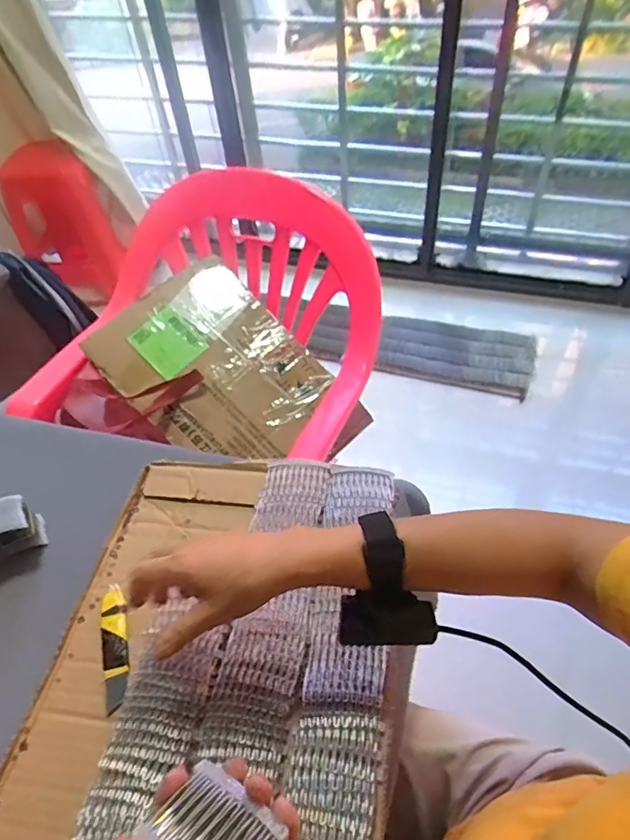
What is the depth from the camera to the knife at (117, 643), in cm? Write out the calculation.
Edge pixels: (111, 586), (117, 710)
True size across the view ≈ 10.6 cm
Size in pixels = √((117 - 111)² + (710 - 586)²) = 124 px
Focal length ≈ 510 px
Distance = focal length · true size / size in pixels = 510 · 10.6 / 124 = 43.6 cm
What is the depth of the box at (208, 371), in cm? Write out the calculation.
Edge pixels: (136, 300), (287, 456)
True size across the view ≈ 37.7 cm
Size in pixels = √((287 - 136)² + (456 - 300)²) = 217 px
Distance = focal length · true size / size in pixels = 510 · 37.7 / 217 = 88.6 cm
